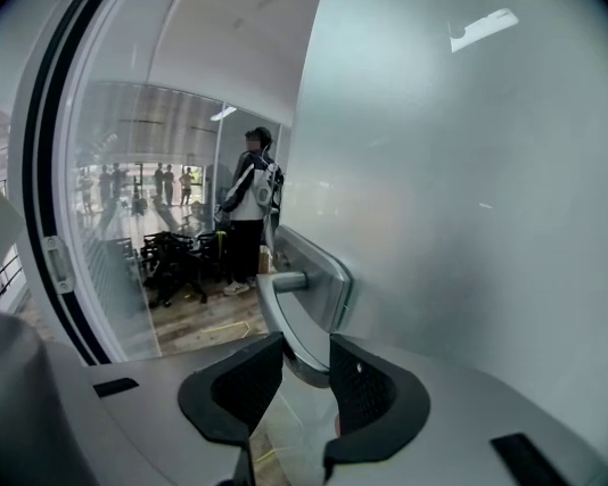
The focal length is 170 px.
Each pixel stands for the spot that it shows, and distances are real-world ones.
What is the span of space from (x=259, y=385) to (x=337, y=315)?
0.072 m

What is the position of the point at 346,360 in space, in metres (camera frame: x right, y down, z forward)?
(0.023, 0.063, 0.079)

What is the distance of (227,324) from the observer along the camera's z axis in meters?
1.176

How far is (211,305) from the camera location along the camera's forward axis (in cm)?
133.2

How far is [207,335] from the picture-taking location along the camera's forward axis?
103.9cm

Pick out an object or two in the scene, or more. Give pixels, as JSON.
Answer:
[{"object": "handle", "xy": [276, 310]}, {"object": "person", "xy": [249, 207]}]

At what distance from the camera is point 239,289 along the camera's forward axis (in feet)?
5.275

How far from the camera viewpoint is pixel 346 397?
75 millimetres

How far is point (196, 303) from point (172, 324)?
0.304m

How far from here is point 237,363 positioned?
6.5cm

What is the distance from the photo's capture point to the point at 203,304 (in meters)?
1.321

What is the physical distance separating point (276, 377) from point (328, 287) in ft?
0.233

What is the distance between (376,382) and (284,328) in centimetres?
6.5

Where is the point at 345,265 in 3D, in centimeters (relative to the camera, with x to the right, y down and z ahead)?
(3.2, 1.8, 13.0)

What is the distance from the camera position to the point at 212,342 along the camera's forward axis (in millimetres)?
998
